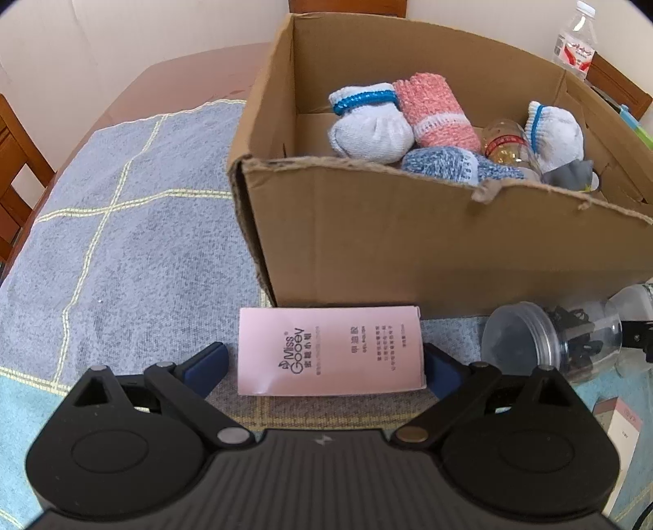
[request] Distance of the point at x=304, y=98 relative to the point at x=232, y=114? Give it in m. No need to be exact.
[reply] It's about 0.08 meters.
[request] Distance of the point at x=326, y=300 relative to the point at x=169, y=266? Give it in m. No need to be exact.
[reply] It's about 0.11 meters.
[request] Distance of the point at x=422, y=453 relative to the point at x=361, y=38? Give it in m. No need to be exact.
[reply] It's about 0.28 meters.
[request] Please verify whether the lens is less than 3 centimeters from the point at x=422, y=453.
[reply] no
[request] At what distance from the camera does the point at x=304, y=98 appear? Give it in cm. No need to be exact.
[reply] The camera is 25 centimeters from the point at x=304, y=98.
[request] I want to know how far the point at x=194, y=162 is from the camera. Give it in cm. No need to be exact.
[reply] Somewhere near 23 centimeters.
